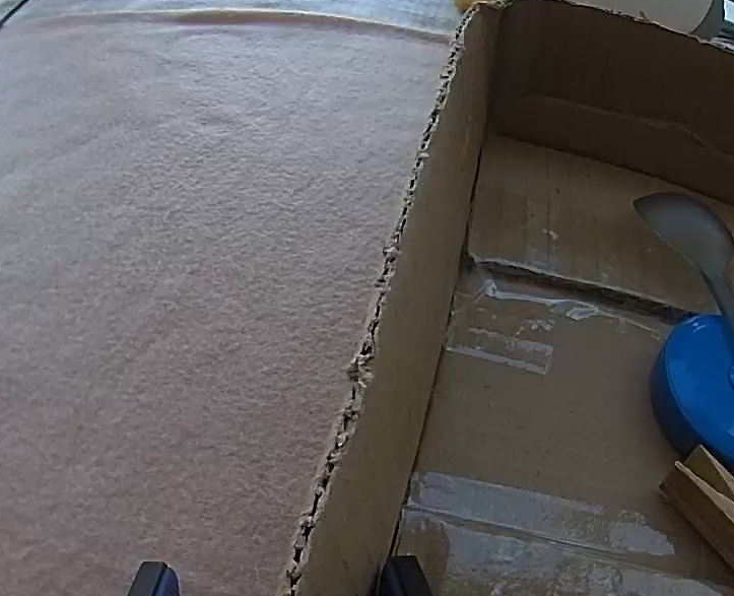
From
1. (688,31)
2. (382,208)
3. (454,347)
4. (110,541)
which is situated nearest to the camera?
(110,541)

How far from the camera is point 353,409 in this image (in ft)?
0.28

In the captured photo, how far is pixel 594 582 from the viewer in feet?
0.41

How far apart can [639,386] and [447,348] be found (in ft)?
0.18

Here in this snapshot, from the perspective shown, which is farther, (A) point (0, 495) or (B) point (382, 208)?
(B) point (382, 208)

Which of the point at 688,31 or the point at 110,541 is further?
the point at 688,31

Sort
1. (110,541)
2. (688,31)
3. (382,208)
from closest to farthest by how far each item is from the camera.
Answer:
1. (110,541)
2. (382,208)
3. (688,31)

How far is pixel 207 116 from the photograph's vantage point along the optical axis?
0.25 meters

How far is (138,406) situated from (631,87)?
8.04 inches

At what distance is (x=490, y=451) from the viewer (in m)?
0.15

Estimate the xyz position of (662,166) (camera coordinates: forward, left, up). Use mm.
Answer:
(228, -118, 57)

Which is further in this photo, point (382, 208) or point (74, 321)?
point (382, 208)

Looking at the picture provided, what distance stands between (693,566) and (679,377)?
0.05m

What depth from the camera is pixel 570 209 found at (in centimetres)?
20.8

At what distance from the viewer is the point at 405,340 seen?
0.12m

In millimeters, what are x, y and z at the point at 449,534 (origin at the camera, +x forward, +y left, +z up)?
(131, -19, -51)

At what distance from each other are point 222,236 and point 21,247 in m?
0.07

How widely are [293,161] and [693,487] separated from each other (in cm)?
16.9

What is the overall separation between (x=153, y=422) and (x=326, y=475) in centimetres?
8.6

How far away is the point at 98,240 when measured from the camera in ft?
0.64

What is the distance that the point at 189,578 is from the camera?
12.3cm

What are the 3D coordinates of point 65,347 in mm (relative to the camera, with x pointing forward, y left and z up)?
(164, 86, -12)

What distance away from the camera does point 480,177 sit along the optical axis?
0.21 metres
